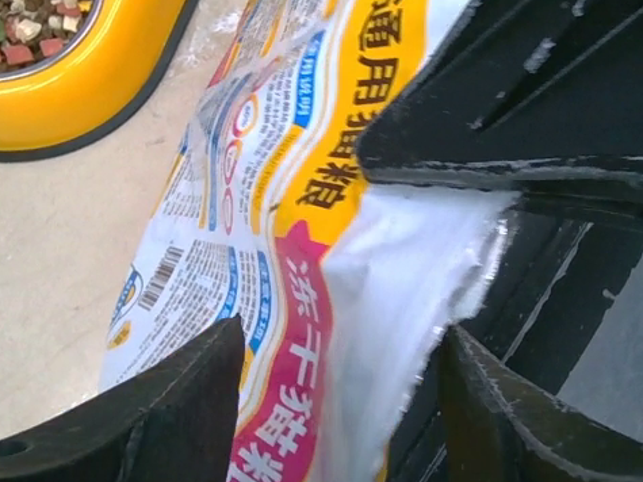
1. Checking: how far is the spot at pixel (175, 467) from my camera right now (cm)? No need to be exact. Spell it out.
ten centimetres
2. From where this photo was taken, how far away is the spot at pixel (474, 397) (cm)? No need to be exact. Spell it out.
ten centimetres
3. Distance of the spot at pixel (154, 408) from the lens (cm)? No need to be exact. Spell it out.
nine centimetres
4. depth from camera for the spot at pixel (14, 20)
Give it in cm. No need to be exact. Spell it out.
thirty-seven centimetres
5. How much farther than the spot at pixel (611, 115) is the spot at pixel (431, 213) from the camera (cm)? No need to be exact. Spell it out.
four centimetres
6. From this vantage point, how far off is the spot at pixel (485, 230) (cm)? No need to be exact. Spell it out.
twelve centimetres
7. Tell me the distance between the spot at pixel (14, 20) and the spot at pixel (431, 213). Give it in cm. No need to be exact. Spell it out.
thirty-five centimetres
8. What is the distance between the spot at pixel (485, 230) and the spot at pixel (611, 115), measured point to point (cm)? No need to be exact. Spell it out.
three centimetres
